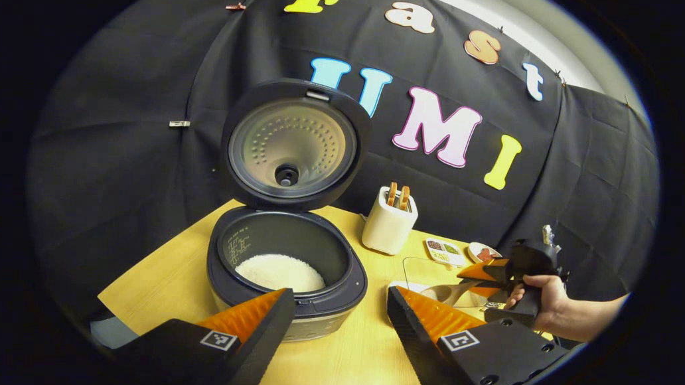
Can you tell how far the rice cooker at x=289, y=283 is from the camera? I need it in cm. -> 33.6 cm
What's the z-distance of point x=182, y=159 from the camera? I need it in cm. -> 73.1 cm
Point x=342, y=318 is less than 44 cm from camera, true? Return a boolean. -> True
